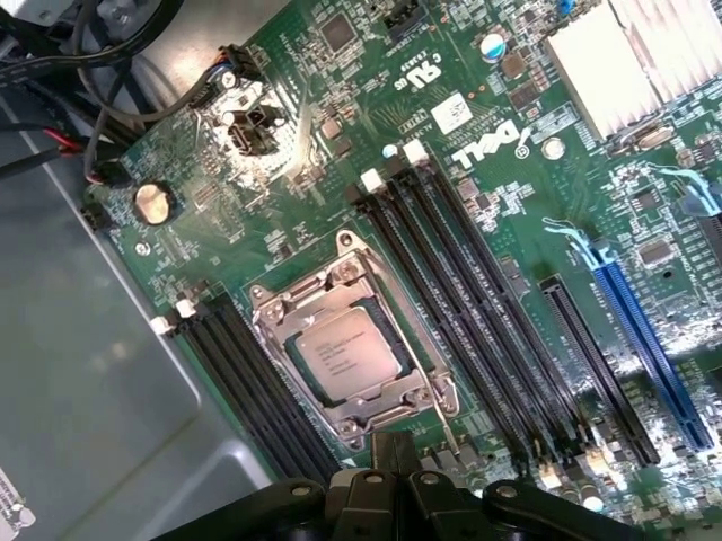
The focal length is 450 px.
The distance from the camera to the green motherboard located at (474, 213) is 0.186 meters.
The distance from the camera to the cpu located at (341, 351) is 0.212 meters.
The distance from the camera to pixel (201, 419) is 0.242 meters.
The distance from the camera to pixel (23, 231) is 0.207 meters.
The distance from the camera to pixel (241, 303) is 0.232 meters.
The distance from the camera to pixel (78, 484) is 0.177 meters.
